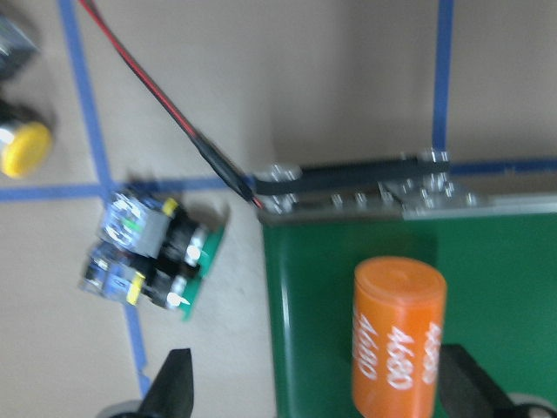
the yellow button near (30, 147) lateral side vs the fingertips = Left.
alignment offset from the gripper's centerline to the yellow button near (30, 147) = Left 18.4 centimeters / up 8.8 centimeters.
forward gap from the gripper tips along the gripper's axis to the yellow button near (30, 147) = 12.4 centimeters.
